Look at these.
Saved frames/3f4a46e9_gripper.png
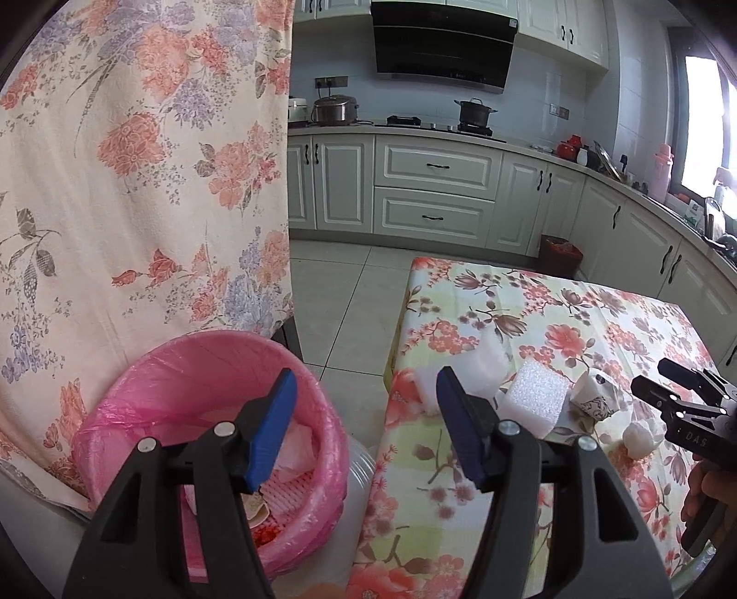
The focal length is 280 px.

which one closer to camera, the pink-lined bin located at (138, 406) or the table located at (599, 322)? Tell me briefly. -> I'd say the pink-lined bin.
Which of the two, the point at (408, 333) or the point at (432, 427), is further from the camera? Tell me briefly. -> The more distant is the point at (408, 333).
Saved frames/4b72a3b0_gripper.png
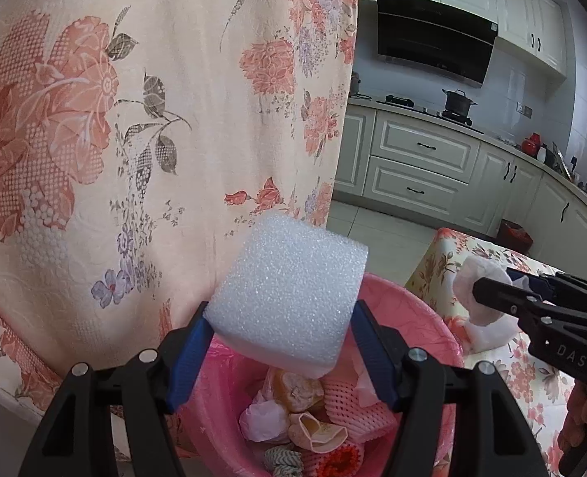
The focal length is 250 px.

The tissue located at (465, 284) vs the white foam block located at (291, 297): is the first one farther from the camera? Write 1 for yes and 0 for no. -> 1
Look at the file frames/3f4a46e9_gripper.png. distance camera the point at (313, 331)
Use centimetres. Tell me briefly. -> Maybe 124.8 centimetres.
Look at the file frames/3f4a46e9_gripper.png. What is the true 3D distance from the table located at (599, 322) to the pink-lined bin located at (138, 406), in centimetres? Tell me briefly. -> I get 68.8 centimetres.
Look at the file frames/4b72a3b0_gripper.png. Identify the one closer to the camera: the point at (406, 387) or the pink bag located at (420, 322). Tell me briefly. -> The point at (406, 387) is closest.
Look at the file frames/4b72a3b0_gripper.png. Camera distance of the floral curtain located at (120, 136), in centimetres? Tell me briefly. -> Somewhere near 10.4 centimetres.
